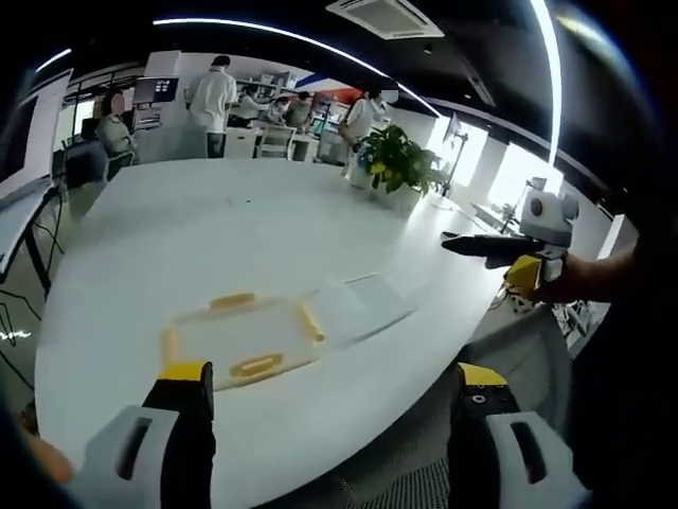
pixel [251, 136] depth (from camera): 2.75 m
camera depth of pixel [393, 181]: 0.78 m
viewer distance to pixel [305, 136]: 3.34 m
camera-to-pixel [264, 138] distance: 2.81 m
depth at pixel [230, 124]: 3.09 m
pixel [499, 382] distance from viewpoint: 0.07 m
